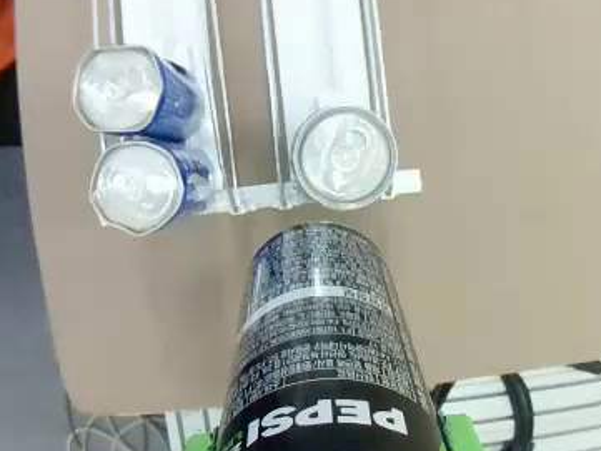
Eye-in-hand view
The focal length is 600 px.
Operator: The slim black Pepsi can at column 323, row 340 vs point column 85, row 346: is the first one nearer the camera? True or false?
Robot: True
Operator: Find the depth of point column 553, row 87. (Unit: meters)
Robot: About 0.450 m
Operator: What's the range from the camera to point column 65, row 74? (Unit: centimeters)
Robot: About 45.0 cm
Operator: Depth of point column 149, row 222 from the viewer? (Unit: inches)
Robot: About 12.6 in
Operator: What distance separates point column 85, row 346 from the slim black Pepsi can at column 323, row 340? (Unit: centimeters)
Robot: About 38.5 cm
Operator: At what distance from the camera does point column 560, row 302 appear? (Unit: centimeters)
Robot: About 46.7 cm
